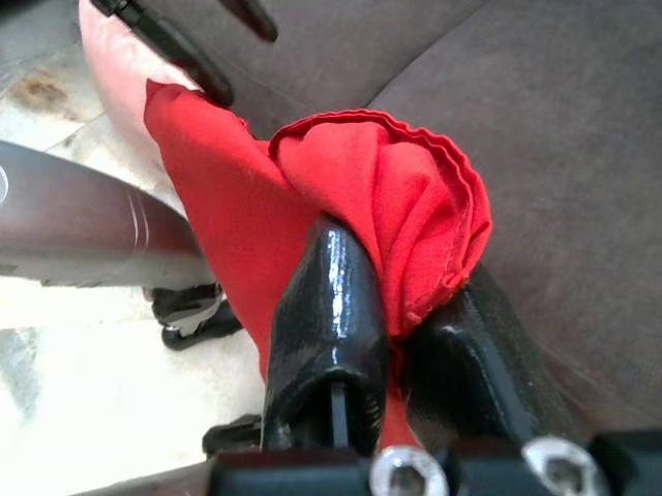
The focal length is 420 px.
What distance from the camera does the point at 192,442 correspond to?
73.8 cm

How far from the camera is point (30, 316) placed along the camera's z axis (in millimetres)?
855

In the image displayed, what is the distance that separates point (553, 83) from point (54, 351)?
0.966 meters

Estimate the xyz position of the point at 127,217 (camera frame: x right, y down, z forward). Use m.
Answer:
(-0.161, -0.021, 0.331)

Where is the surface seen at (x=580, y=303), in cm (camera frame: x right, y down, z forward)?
(25.2, 6.0, 41.9)

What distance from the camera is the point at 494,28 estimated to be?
0.566m

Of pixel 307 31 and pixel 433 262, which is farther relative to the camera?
pixel 307 31

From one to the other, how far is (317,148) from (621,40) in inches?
24.78

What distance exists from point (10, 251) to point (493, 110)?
1.617 feet

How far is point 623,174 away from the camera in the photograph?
0.444 meters

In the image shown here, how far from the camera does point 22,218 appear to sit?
0.260 m

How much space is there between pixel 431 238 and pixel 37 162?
0.303 m

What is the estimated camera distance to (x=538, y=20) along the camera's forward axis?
565 millimetres

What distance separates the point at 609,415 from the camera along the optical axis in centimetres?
41.6

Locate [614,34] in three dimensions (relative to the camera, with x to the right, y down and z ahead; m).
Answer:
(0.367, -0.270, 0.538)

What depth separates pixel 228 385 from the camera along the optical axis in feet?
2.544

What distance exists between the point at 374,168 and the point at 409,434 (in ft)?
0.149

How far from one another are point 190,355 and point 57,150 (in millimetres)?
536

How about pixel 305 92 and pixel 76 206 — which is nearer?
pixel 76 206

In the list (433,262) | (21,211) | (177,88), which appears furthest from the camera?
(21,211)

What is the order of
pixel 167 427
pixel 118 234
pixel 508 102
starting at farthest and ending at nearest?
pixel 167 427 → pixel 508 102 → pixel 118 234

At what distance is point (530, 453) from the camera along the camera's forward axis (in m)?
0.062

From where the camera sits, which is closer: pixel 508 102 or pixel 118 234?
pixel 118 234
